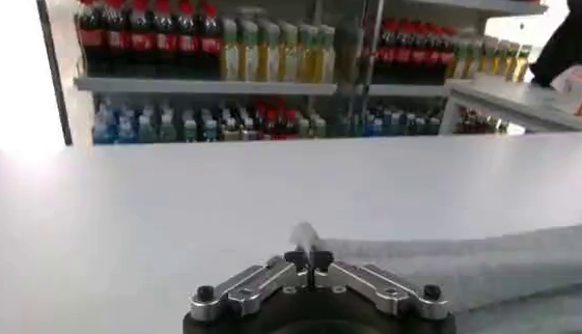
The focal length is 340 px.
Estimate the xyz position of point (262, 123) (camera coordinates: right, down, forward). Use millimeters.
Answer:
(-107, -163, 1311)

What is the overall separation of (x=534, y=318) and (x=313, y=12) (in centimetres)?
154.3

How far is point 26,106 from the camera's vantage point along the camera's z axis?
158.1 centimetres

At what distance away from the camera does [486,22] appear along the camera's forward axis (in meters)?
1.825

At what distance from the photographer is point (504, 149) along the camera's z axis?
57.6cm

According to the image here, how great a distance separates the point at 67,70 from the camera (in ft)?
3.531

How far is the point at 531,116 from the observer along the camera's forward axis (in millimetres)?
1011

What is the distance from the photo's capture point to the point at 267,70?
1232mm

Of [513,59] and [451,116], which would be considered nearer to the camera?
[451,116]

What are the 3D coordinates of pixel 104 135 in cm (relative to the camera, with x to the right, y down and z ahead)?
(-62.8, -10.6, 114.1)

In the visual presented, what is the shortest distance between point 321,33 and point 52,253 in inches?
46.11

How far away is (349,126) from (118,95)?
0.898 m

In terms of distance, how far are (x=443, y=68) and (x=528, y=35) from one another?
0.497m

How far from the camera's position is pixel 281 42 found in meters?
1.228

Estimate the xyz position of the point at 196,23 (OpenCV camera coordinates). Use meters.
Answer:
(-0.310, -0.470, 1.121)

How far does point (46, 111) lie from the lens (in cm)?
161.2

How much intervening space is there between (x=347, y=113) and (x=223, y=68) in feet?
1.574

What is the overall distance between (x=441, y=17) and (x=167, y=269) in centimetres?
191.1

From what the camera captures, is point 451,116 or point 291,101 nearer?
point 451,116

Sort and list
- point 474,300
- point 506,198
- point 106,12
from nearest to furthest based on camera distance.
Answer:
1. point 474,300
2. point 506,198
3. point 106,12

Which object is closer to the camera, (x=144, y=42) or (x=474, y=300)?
(x=474, y=300)

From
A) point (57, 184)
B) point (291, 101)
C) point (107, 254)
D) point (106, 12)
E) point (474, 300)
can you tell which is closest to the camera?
point (474, 300)

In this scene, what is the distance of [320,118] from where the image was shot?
4.682 feet
